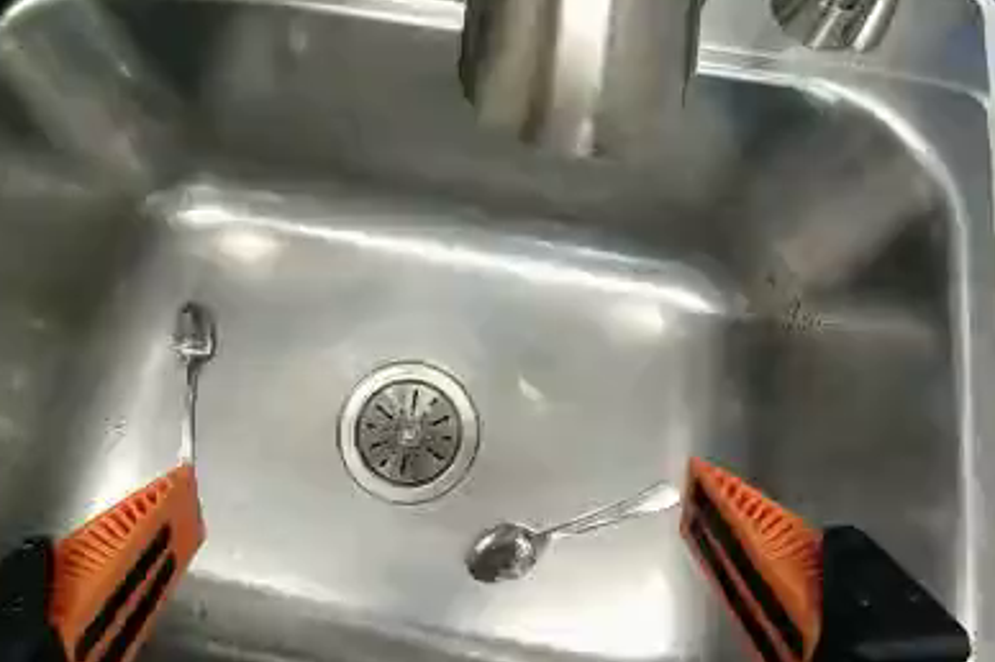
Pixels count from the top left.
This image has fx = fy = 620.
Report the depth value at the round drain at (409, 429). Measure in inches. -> The round drain at (409, 429) sits 19.7 inches from the camera.
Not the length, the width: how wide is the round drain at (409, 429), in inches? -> The breadth of the round drain at (409, 429) is about 4.4 inches.
